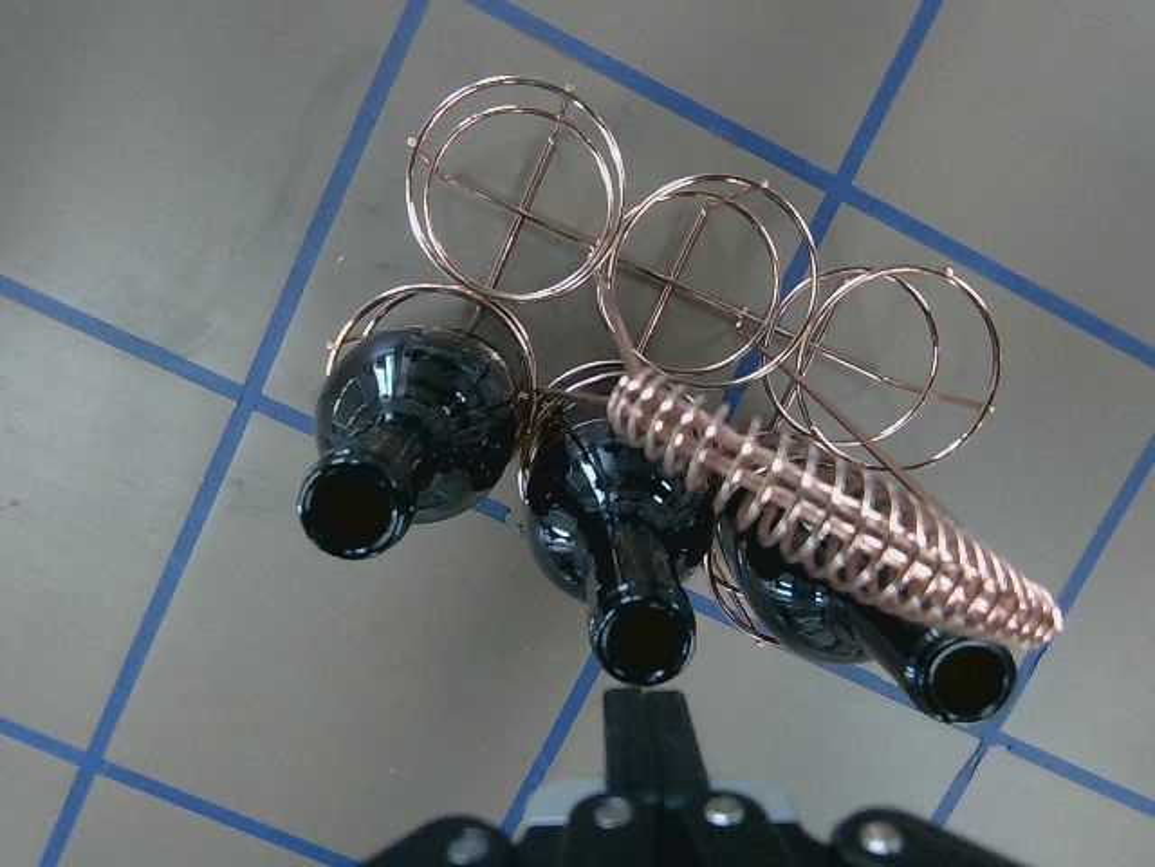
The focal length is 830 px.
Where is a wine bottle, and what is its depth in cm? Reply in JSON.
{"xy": [415, 416], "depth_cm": 25.3}
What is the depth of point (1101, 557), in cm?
48.6
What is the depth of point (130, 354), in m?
0.444
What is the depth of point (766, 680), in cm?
49.2
